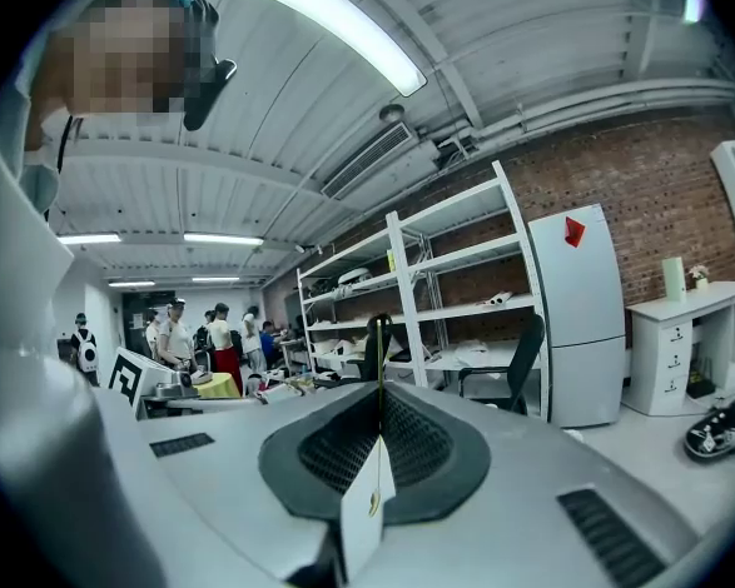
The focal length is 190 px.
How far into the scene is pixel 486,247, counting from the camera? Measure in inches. Approximately 44.6 inches.
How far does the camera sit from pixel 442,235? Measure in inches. Approximately 77.9 inches.
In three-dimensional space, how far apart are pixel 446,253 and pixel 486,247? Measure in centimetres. Approximately 84.2 centimetres.
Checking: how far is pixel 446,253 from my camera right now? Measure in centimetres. Approximately 196.2 centimetres.
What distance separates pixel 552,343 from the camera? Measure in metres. Approximately 0.891 metres.
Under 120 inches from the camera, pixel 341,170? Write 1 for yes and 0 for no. 1
